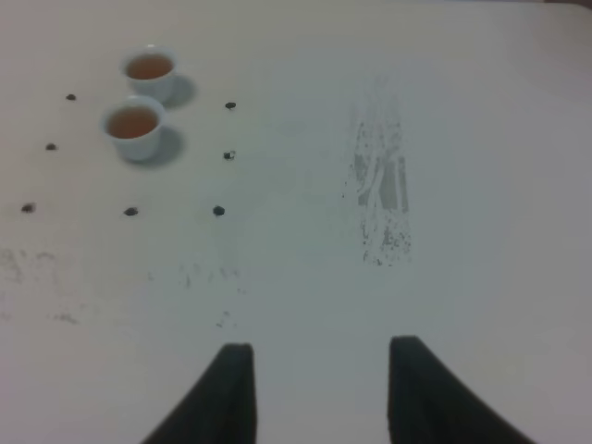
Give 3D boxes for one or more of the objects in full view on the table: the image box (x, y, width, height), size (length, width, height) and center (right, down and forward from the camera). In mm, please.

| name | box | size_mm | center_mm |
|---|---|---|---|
| small white cup | [101, 95, 65, 67] | [50, 36, 32] | [-137, -70, 505] |

